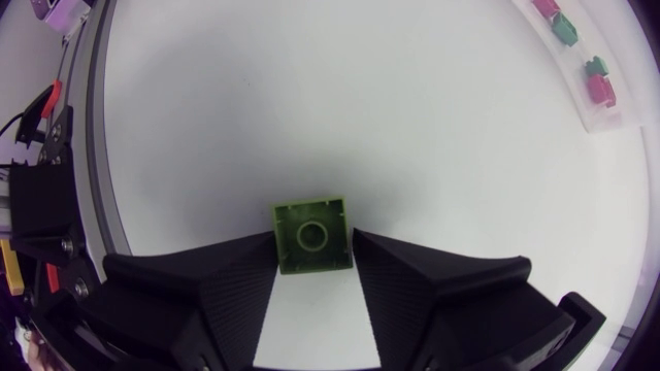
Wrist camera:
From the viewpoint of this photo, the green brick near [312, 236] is 120 mm away.
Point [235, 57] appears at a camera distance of 134 mm.
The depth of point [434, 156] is 120 mm.
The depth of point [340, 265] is 117 mm.
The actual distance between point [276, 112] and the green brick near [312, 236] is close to 71 mm.
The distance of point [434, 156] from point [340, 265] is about 79 mm.
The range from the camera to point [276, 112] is 128 mm.
